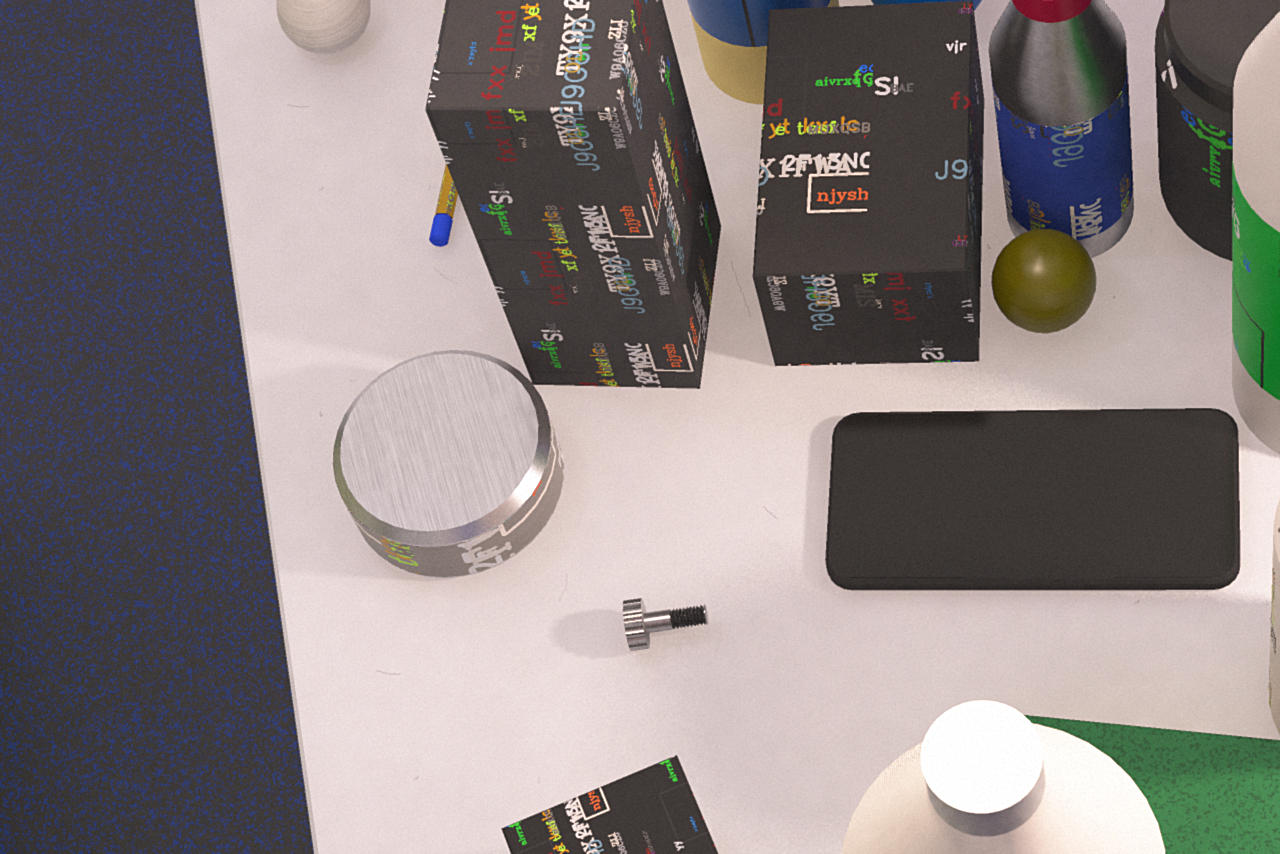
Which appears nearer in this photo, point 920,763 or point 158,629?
point 920,763

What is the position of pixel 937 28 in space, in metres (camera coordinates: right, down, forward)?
(0.114, -0.153, 1.163)

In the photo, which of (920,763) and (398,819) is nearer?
(920,763)

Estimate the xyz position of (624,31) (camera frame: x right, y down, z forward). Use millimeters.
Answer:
(-5, -135, 1034)

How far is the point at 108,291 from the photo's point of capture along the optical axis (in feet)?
6.810

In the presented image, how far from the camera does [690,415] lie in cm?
117.6

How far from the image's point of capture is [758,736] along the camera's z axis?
1.104 metres

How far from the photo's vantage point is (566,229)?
3.573 feet

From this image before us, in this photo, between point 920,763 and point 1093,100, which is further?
point 1093,100

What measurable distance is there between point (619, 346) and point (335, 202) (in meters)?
0.164

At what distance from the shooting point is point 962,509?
1127mm

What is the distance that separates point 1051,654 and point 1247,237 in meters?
0.175

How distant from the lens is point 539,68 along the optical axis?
1032 millimetres

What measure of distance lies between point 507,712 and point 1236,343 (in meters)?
0.300

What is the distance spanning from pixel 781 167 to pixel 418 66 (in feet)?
0.686

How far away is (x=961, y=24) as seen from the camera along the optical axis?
116.2cm

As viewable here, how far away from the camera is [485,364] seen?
3.809 ft
